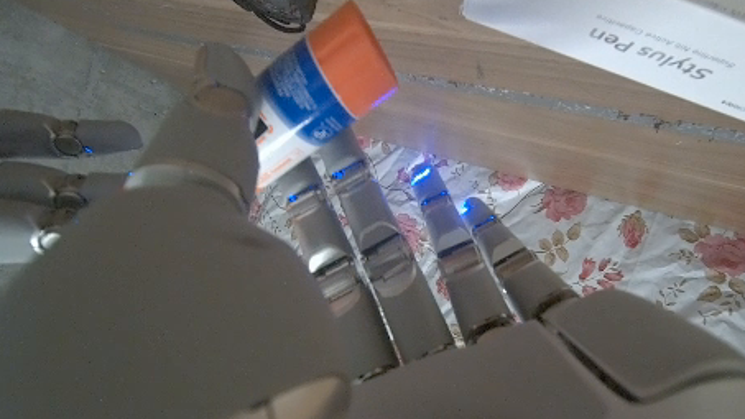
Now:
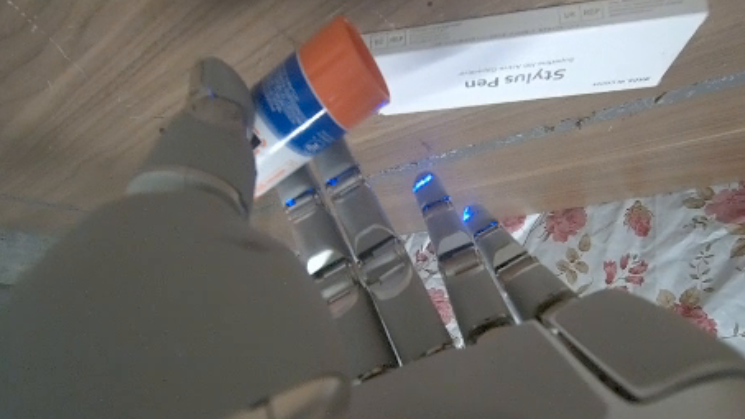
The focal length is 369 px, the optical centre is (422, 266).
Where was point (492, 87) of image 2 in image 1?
[616, 50]
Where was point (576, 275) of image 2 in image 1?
[554, 259]
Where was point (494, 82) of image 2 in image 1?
[624, 46]
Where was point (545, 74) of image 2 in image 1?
[686, 66]
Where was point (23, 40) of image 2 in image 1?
out of view
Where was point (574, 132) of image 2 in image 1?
[644, 131]
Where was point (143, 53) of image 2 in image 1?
out of view
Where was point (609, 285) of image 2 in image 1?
[581, 281]
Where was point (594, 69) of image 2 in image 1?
[740, 87]
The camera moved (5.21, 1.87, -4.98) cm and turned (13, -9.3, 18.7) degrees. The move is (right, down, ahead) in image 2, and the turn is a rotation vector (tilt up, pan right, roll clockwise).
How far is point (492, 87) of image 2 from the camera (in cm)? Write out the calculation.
Match in image 1: (616, 50)
Lens distortion: small, but non-square pixels can throw off triangulation
Estimated depth ≈ 24.1 cm
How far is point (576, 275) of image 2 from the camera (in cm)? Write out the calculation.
Match in image 1: (554, 259)
Lens distortion: small
Without the rotation = (554, 259) rotated by (-13, 9.3, -18.7) degrees = (631, 289)
Disparity in x = 631 − 576 = 55 px
Pixels from centre = 631 − 422 = 209 px
Depth = (focal length × move right − pixels from centre × move ahead) ÷ disparity = (369 × 5.21 − 209 × (-4.98)) ÷ 55 = (1922.49 − (-1040.82)) ÷ 55 = 2963.31 ÷ 55 = 53.9 cm
